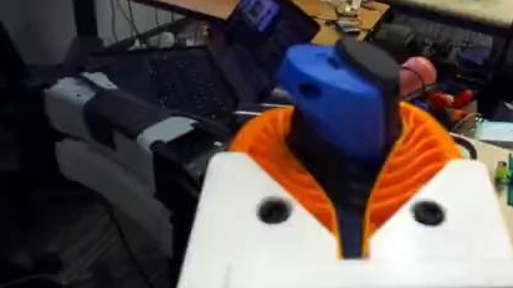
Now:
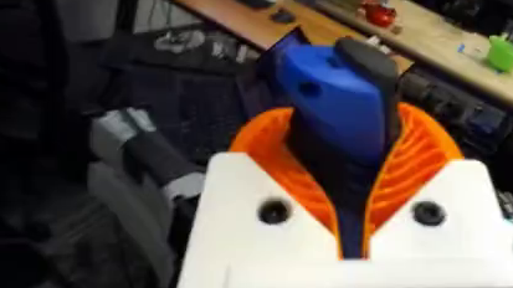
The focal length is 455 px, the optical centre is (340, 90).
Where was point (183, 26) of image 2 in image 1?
[150, 31]
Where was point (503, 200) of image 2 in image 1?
[510, 109]
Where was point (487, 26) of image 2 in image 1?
out of view
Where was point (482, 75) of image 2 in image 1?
[461, 3]
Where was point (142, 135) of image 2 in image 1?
[102, 93]
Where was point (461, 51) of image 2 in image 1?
out of view
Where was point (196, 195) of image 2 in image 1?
[177, 137]
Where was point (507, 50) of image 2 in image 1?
out of view
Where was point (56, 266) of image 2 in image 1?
out of view
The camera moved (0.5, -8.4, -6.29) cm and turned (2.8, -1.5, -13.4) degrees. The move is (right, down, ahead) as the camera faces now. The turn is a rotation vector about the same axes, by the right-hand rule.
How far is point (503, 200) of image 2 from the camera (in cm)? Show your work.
In image 1: (510, 109)
Lens distortion: small
With the camera's turn undone = (510, 109) rotated by (-2.8, 1.5, 13.4) degrees = (513, 172)
Shift in y = 172 − 200 = -28 px
Pixels from centre = 172 − 90 = 82 px
Depth = (focal length × move down − pixels from centre × move ahead) / shift = (455 × (-8.4) − 82 × (-6.29)) / (-28) = (-3822 − (-515.78)) / (-28) = -3306.22 / (-28) = 118.1 cm
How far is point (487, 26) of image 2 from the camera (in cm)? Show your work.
In image 1: out of view, so can't triangulate
Depth ≈ 395.3 cm
